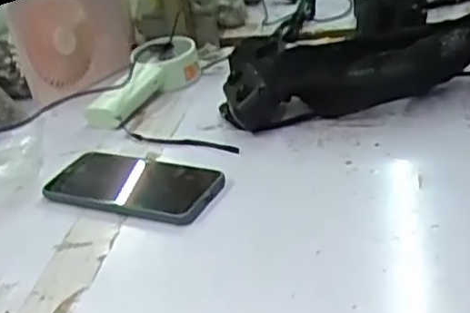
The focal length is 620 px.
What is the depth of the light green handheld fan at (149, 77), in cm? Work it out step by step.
Opposite edges: (84, 113), (196, 46)
True size ≈ 15.1 cm
Size in the image = sqrt((196 - 84)^2 + (113 - 46)^2) = 131 px
Depth = focal length * true size / size in the image = 620 * 15.1 / 131 = 71.5 cm
